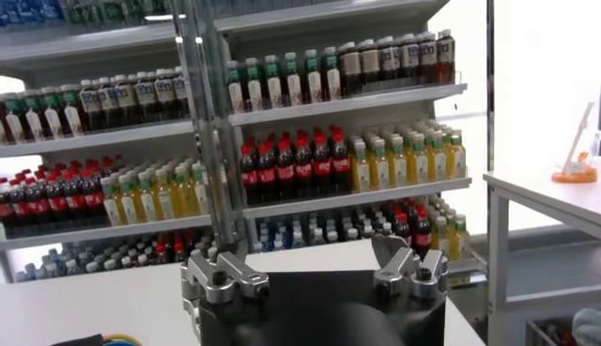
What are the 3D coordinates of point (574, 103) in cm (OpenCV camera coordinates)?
(141.2, -37.9, 161.4)

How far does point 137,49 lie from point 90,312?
1049 millimetres

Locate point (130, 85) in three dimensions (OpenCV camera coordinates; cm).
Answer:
(-64.1, -33.8, 114.6)

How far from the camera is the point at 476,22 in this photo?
144.5cm

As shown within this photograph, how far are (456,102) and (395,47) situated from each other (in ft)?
1.845

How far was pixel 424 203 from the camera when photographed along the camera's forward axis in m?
1.312

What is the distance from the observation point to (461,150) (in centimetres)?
114.7

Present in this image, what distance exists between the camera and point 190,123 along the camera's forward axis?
3.699 ft

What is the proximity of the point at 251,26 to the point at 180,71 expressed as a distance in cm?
30.4

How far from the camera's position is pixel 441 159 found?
3.783 feet

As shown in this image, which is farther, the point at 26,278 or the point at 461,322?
the point at 26,278

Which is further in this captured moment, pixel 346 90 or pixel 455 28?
pixel 455 28

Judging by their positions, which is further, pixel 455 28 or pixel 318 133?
pixel 455 28

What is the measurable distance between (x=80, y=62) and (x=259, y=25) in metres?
0.837

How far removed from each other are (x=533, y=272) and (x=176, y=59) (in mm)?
2113

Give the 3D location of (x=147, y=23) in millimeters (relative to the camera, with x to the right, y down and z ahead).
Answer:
(-570, -560, 1128)

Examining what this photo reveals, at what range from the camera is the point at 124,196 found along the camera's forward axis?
117.8cm

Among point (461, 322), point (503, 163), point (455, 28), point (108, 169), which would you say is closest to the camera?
point (461, 322)

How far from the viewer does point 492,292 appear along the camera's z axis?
1.028 m

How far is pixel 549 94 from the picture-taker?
5.205ft

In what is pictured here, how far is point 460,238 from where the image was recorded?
1187 millimetres

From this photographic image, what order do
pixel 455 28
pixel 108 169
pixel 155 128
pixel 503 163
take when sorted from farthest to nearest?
pixel 503 163, pixel 455 28, pixel 108 169, pixel 155 128

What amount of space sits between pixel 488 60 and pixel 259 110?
2.610 ft
